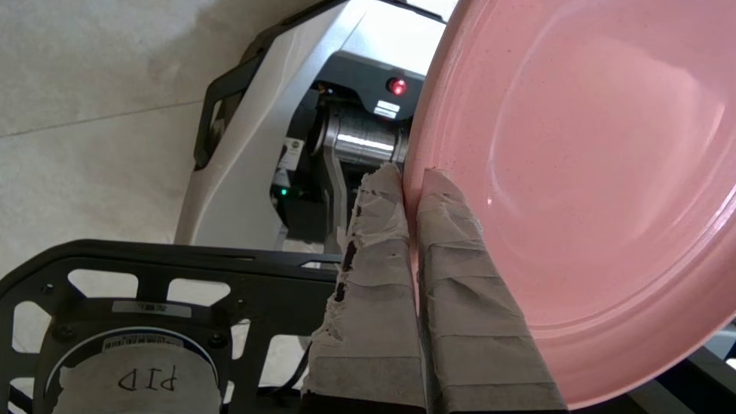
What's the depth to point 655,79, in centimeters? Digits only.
15.3
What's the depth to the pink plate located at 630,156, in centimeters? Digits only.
16.2
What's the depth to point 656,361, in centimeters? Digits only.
17.7
